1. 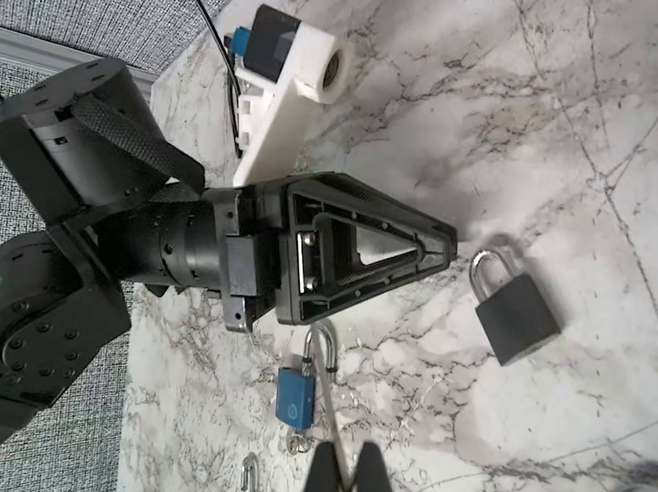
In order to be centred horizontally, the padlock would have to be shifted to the left.
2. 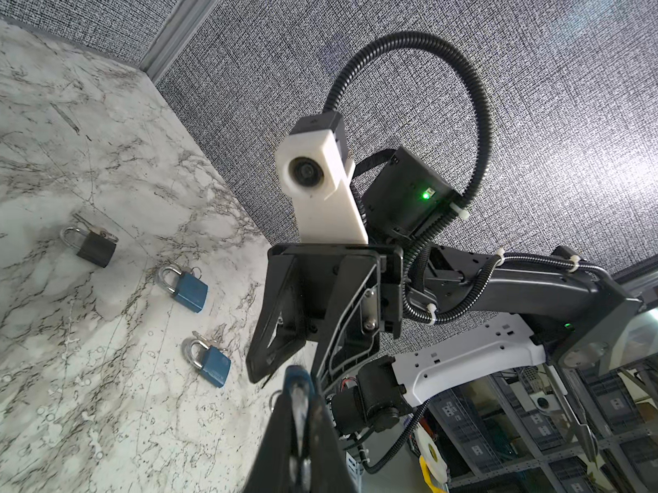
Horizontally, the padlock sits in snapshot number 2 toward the left.
